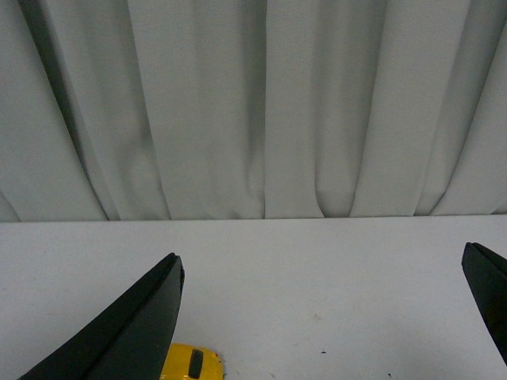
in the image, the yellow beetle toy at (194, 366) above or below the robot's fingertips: Below.
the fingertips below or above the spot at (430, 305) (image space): Above.
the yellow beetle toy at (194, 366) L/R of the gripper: Left.
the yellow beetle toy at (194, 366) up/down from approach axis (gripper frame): Down by 22.8 cm.
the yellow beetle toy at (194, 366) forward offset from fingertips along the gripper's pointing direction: 10.4 cm.
